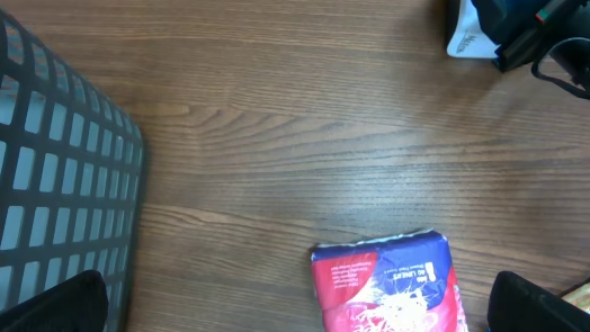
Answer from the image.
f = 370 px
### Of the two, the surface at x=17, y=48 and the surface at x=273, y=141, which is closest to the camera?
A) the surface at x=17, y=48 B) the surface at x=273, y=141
A

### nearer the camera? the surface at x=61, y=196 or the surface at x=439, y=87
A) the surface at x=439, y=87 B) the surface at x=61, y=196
B

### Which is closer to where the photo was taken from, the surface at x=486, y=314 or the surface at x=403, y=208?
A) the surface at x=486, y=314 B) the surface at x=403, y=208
A

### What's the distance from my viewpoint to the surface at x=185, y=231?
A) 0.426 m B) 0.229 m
A

